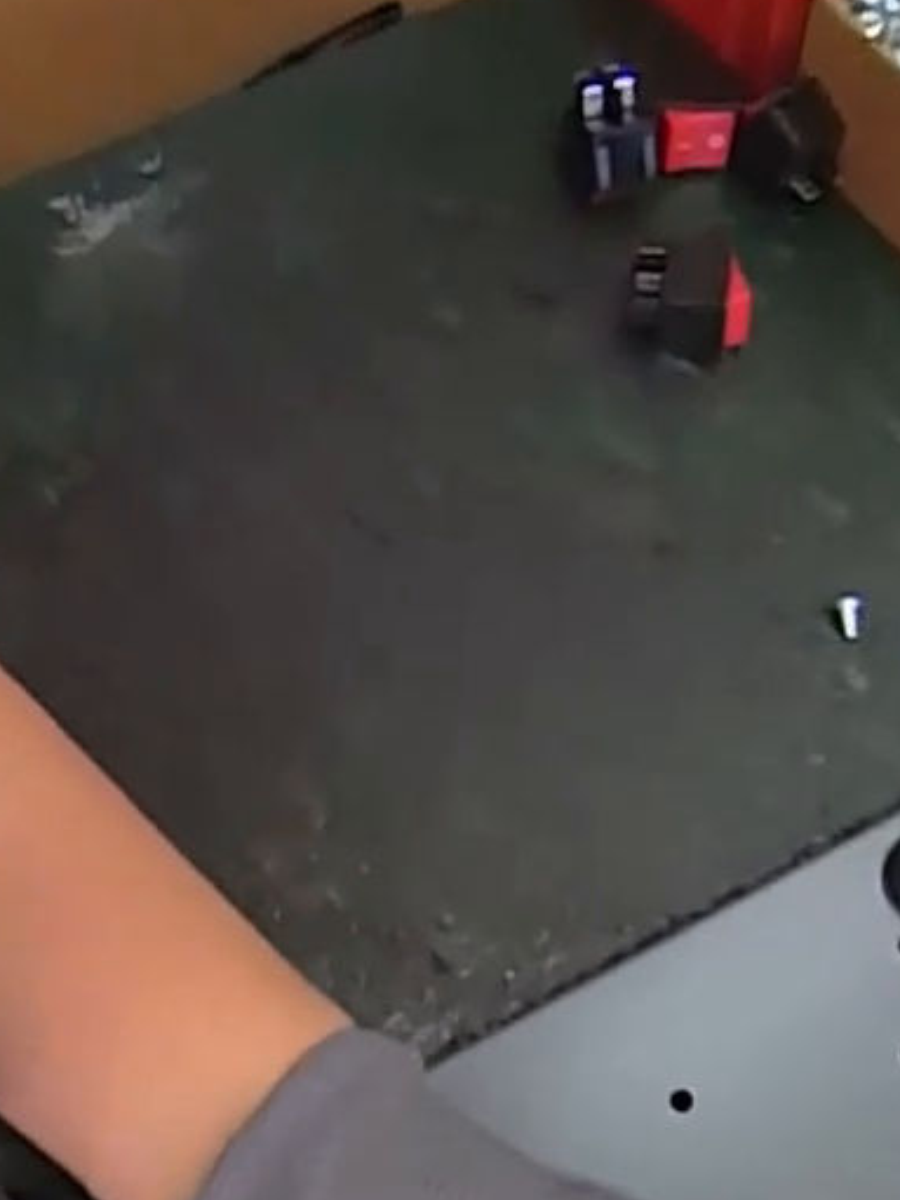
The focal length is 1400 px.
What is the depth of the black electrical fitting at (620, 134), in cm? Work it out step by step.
Endpoints: (605, 65), (625, 200)
Physical span ≈ 4.5 cm
Apparent span = √((625 − 605)² + (200 − 65)²) = 136 px
Depth = focal length × physical span ÷ apparent span = 1400 × 4.5 ÷ 136 = 46.3 cm
